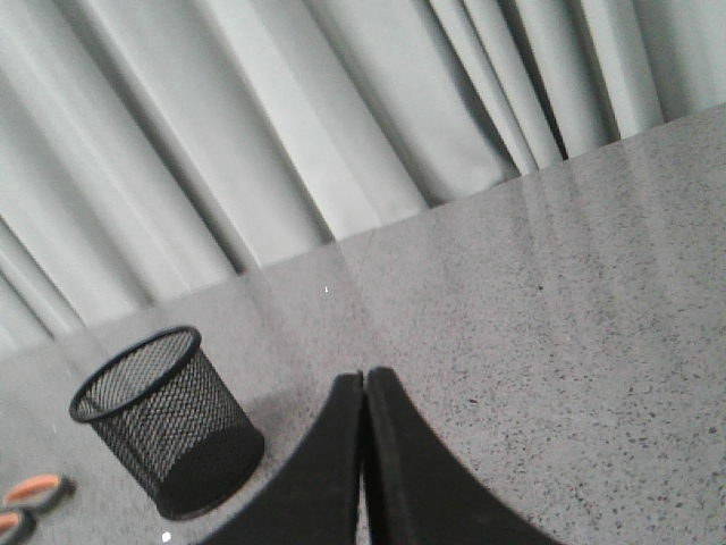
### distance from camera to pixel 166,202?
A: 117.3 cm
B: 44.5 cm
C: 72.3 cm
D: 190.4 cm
C

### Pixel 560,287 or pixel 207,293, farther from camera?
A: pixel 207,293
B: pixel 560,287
A

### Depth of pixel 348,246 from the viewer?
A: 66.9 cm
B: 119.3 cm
A

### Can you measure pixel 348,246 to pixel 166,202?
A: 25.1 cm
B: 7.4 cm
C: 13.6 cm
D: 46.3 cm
A

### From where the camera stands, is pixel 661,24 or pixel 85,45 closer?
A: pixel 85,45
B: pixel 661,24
B

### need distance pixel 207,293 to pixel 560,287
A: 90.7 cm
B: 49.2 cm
B

